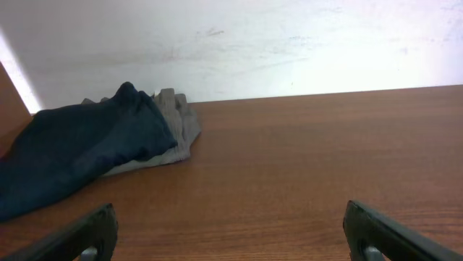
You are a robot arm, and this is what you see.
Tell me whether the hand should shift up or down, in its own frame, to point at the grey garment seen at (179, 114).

down

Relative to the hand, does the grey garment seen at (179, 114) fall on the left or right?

left

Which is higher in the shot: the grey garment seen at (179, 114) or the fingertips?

the grey garment seen at (179, 114)

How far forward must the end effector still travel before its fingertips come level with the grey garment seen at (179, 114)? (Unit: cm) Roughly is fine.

39

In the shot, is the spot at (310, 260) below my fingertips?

yes

